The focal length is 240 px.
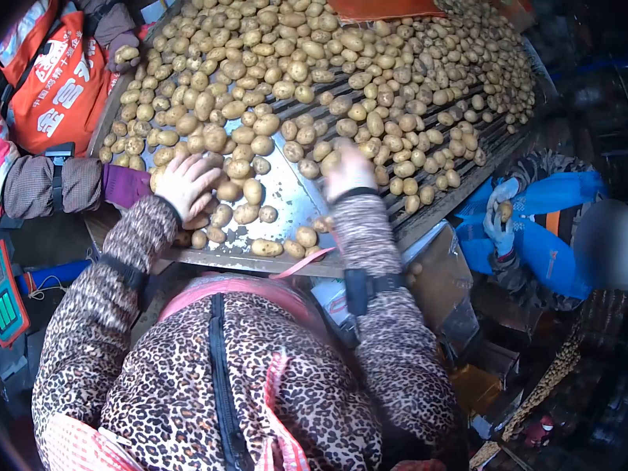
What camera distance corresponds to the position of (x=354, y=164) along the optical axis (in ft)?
1.261

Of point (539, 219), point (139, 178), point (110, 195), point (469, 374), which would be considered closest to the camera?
point (110, 195)

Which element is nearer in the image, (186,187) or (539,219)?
(186,187)

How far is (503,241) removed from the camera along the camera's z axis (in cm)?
50.9

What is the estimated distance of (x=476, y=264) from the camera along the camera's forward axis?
2.440 ft

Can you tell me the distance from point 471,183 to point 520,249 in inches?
9.62

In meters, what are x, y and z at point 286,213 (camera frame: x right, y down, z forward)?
(-0.060, -0.048, 0.525)

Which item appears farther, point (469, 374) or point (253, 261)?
point (469, 374)

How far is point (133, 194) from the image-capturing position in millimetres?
370

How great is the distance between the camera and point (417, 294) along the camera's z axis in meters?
0.760

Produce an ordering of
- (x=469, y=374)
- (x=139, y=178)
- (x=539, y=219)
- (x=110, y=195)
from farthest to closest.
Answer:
1. (x=469, y=374)
2. (x=539, y=219)
3. (x=139, y=178)
4. (x=110, y=195)

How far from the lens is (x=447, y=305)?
24.54 inches

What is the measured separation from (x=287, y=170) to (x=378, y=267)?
29.7 cm

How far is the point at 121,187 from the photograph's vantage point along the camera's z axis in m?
0.342

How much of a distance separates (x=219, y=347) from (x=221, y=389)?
5.3cm

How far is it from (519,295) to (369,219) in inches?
24.92

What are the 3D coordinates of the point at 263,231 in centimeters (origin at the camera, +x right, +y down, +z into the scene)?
(-10.9, -0.9, 51.2)

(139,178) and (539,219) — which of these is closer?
(139,178)

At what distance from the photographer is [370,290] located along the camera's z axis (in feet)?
1.096

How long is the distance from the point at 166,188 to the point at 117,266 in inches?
6.49

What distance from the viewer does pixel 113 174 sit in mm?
325

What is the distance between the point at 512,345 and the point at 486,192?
147.2cm

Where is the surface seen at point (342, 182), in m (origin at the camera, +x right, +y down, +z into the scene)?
(0.047, -0.087, 0.389)
